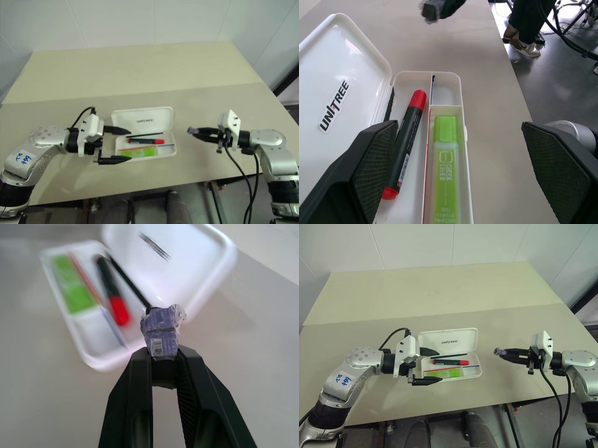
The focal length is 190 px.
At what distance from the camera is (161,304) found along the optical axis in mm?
212

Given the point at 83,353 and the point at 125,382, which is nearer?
the point at 125,382

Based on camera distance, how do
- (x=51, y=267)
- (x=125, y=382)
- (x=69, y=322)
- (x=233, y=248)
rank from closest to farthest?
1. (x=125, y=382)
2. (x=233, y=248)
3. (x=69, y=322)
4. (x=51, y=267)

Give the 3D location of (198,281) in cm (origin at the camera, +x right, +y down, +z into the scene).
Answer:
(4.6, -5.2, 17.7)

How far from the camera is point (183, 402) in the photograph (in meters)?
0.072

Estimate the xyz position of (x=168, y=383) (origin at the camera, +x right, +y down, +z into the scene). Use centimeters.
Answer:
(0.8, 2.1, 8.3)

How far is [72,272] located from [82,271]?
0.49 inches

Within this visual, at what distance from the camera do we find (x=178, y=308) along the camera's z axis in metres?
0.090

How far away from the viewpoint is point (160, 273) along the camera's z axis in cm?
21.2

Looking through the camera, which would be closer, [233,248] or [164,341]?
[164,341]

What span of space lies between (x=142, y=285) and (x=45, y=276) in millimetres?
140

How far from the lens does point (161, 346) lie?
84 millimetres

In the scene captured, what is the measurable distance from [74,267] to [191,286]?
162mm

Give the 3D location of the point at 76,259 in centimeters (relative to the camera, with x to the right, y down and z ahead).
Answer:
(-10.4, -10.9, 26.1)

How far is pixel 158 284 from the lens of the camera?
21.5 centimetres

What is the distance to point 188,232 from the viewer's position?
0.179m

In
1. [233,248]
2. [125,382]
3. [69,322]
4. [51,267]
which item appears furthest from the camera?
[51,267]

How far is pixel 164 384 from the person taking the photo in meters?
0.083

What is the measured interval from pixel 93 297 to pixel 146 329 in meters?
0.152

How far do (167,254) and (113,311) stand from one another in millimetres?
85

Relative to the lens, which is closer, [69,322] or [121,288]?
[69,322]

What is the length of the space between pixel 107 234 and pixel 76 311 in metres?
0.134

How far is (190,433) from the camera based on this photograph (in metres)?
0.067
